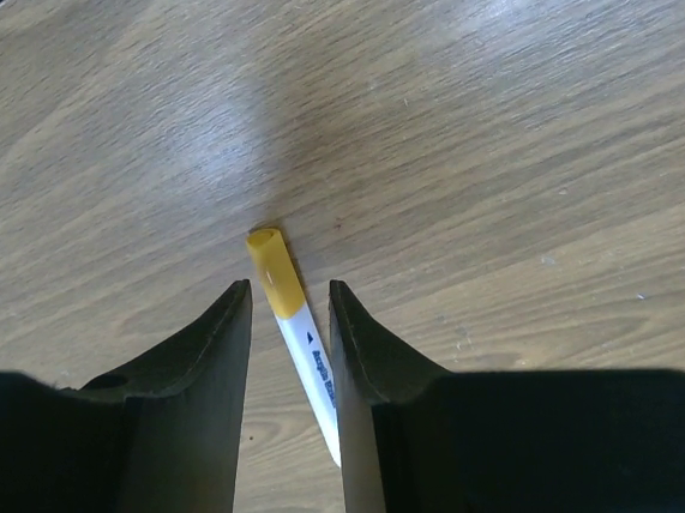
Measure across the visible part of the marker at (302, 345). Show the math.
Real size ~ 1.3 cm
Edges: (289, 351), (320, 339)
Apparent size = sqrt((320 - 289)**2 + (351 - 339)**2) = 33 px
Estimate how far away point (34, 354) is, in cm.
20.0
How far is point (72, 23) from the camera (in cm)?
13.2
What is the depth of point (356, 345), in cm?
9.0
